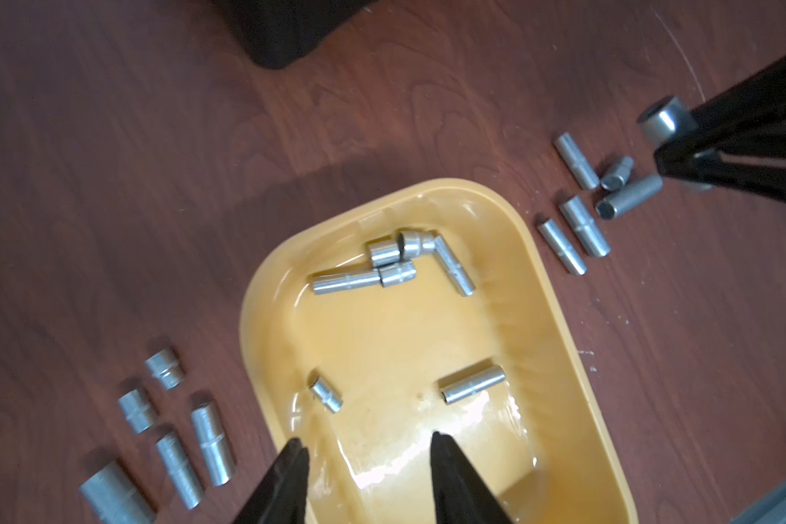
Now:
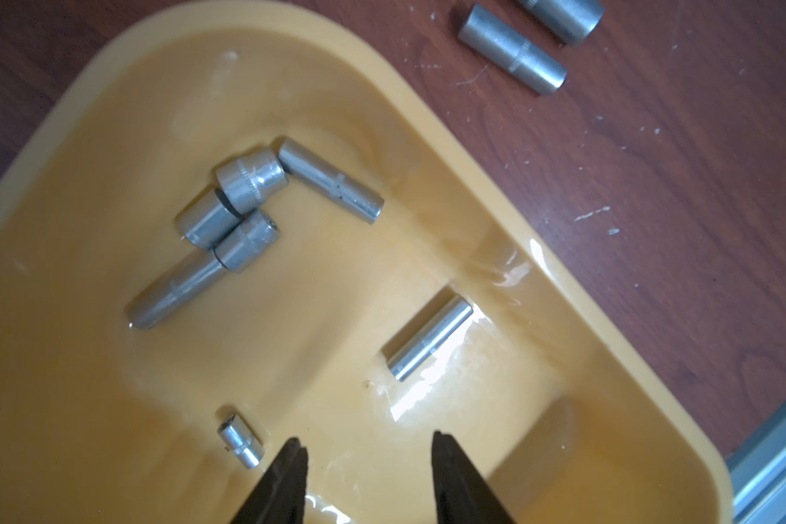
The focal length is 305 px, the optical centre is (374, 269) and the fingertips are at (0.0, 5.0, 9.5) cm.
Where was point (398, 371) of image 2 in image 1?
[449, 395]
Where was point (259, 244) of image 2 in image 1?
[404, 277]
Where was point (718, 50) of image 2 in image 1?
[664, 294]
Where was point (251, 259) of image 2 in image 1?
[395, 284]
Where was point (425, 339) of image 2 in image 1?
[472, 382]
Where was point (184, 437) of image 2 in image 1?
[297, 374]
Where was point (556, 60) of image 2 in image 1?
[582, 261]
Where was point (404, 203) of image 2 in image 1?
[487, 294]
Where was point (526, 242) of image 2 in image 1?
[568, 343]
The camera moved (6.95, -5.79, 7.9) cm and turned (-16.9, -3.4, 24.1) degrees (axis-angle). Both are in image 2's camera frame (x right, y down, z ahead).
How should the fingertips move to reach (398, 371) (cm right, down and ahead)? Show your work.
Same point in image 1: (449, 395)
Lens distortion: small
Corrected for the turn = (449, 395) rotated by (16.9, 3.4, -24.1) degrees = (489, 260)
Shift in y = 260 - 371 = -111 px
Pixels from centre = 260 - 269 = -9 px
Depth = (focal length × move down - pixels from centre × move ahead) / shift = (305 × (-5.79) - (-9) × 7.9) / (-111) = (-1765.95 - (-71.1)) / (-111) = -1694.85 / (-111) = 15.3 cm
Right of the camera ≈ 1.2 cm
Down from the camera ≈ 4.8 cm
From the fingertips = (right, down, depth) - fingertips = (1.2, 4.8, 15.3) - (0.0, 5.0, 9.5) = (1.2, -0.2, 5.8) cm
Between the fingers? no
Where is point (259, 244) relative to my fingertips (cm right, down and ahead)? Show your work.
Same point in image 1: (404, 277)
Lens distortion: small
Corrected for the turn = (404, 277) rotated by (16.9, 3.4, -24.1) degrees = (405, 170)
Shift in x = 405 - 259 = 146 px
Pixels from centre = 405 - 374 = 31 px
Depth = (focal length × move right - pixels from centre × move ahead) / shift = (305 × 6.95 - 31 × 7.9) / 146 = (2119.75 - 244.9) / 146 = 1874.85 / 146 = 12.8 cm
Right of the camera = (x - centre x) × depth / focal length = (259 - 374) × 12.8 / 305 = -4.8 cm
Down from the camera = (y - centre y) × depth / focal length = (244 - 269) × 12.8 / 305 = -1.0 cm
From the fingertips = (right, down, depth) - fingertips = (-4.8, -1.0, 12.8) - (0.0, 5.0, 9.5) = (-4.8, -6.0, 3.3) cm
Between the fingers? no
